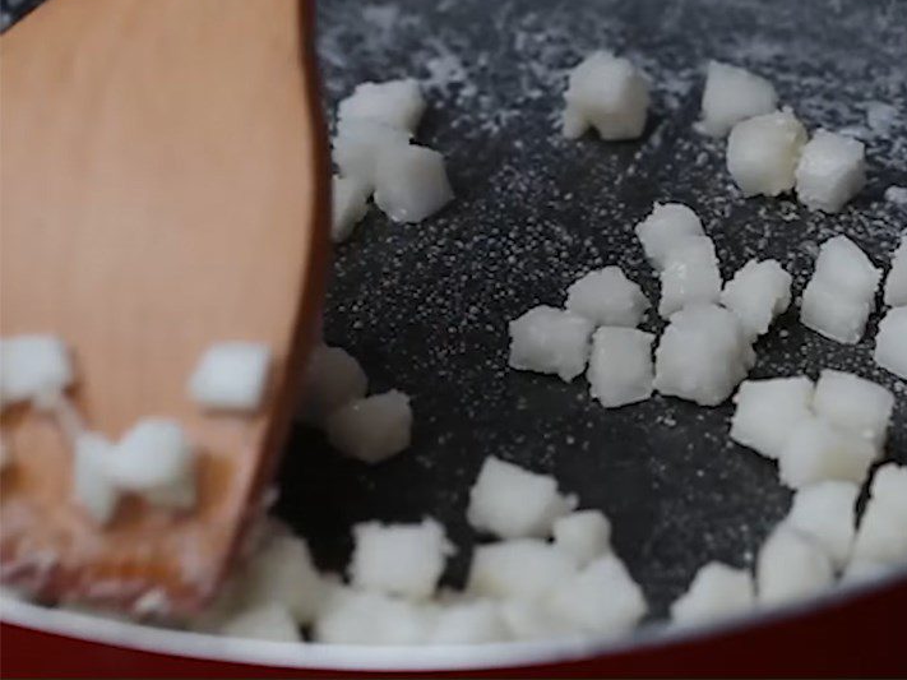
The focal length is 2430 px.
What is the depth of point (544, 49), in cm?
43.8
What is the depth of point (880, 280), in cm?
39.0
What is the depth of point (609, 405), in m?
0.374
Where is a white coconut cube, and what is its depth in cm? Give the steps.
Location: (370, 619)
Edges: (315, 615), (431, 623)
Span in pixels = sqrt((431 - 315)^2 + (623 - 615)^2) = 116 px
Real span: about 1.6 cm
Depth = focal length * real span / span in pixels = 2430 * 1.6 / 116 = 33.5 cm
